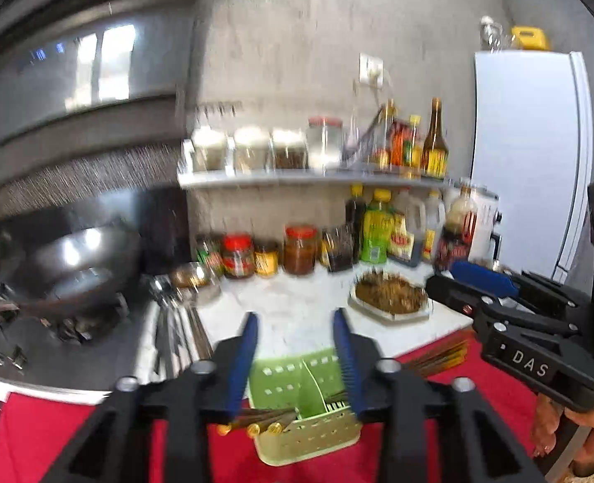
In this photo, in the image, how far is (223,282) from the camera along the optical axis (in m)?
0.659

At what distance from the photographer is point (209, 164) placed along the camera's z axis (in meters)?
0.520

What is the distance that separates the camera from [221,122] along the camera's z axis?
580 millimetres

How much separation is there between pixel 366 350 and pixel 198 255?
1.995 ft

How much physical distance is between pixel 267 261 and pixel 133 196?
40.6 cm

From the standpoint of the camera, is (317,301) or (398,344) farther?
(317,301)

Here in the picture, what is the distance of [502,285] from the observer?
0.469ft

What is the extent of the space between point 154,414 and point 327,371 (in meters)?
0.257

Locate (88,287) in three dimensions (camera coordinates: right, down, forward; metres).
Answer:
(-0.348, 0.070, 0.317)

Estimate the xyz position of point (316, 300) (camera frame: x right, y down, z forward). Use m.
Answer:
(0.048, 0.142, 0.605)

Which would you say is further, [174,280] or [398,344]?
[174,280]

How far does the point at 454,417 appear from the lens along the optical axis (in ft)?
0.184

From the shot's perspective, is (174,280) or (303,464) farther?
(174,280)

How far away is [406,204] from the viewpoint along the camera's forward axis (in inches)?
30.30

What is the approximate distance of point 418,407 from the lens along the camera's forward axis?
0.060 meters

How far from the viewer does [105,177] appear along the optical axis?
0.515 meters

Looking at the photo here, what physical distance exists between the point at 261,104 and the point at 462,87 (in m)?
0.840

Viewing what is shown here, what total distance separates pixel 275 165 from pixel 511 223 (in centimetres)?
89.5

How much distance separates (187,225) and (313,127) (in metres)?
0.409

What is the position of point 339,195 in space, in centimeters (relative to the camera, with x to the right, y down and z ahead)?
(12.8, -13.8, 75.4)

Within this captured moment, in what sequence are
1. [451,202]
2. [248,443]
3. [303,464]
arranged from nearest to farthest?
[303,464]
[248,443]
[451,202]

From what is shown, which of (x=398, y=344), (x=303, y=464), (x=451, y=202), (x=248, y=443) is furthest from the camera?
(x=451, y=202)

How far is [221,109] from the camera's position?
567mm
